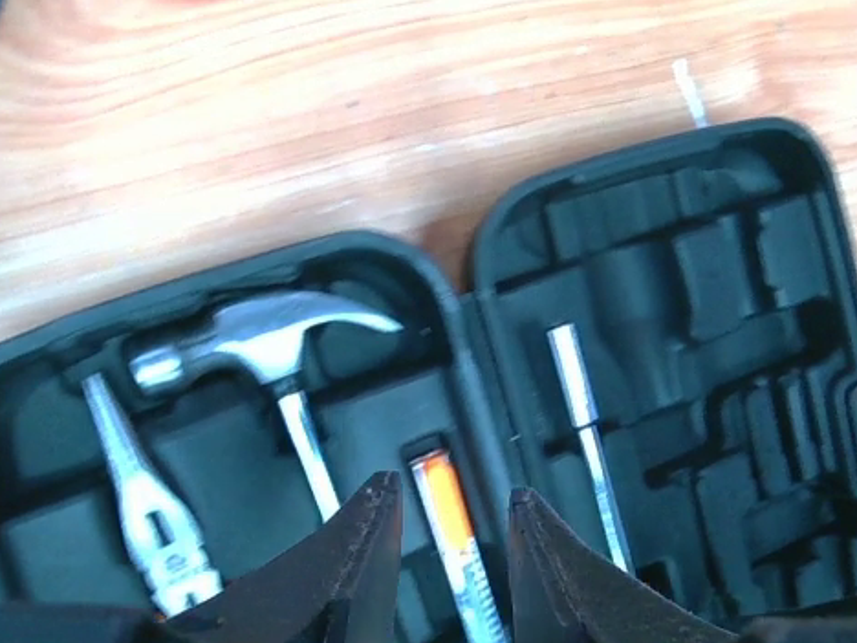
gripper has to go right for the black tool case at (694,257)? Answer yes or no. Yes.
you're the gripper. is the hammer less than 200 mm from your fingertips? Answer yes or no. Yes.
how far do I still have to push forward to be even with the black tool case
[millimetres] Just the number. 118
